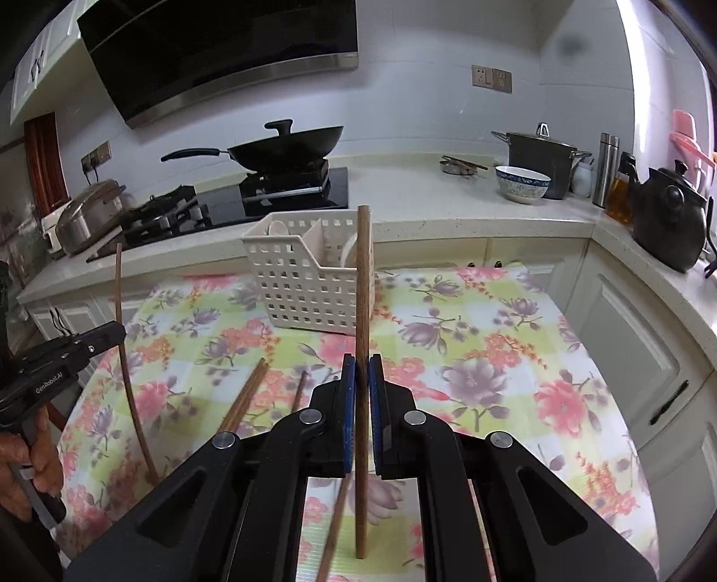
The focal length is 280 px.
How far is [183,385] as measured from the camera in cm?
30.6

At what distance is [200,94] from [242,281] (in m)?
0.750

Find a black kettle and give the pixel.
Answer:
[672,224]

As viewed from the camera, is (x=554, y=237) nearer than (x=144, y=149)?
Yes

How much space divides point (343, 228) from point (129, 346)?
440mm

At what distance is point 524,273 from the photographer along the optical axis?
461 millimetres

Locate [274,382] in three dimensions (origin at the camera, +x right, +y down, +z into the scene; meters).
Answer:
(-0.104, 0.104, 0.312)

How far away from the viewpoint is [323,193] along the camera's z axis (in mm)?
609

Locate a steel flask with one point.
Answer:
(605, 170)

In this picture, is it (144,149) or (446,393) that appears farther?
(144,149)

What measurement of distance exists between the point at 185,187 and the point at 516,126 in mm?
1242

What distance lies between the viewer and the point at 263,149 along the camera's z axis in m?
0.525

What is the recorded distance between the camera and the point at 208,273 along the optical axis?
20.20 inches

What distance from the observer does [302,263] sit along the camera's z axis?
1.017 feet

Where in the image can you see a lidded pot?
[538, 157]

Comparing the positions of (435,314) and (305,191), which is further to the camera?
(305,191)

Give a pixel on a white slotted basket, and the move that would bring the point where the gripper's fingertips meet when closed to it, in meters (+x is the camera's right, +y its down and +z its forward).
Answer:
[309,291], offset (-0.063, -0.042, 0.205)

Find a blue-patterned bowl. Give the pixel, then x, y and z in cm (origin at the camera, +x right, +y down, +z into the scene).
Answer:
(522, 184), at (33.6, -23.1, 46.7)

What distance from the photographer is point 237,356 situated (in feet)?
1.149

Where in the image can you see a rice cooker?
(90,215)

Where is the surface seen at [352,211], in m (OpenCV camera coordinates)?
(-0.011, -0.108, 0.343)

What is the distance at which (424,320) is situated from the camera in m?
0.383

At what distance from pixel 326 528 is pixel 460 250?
49.1cm
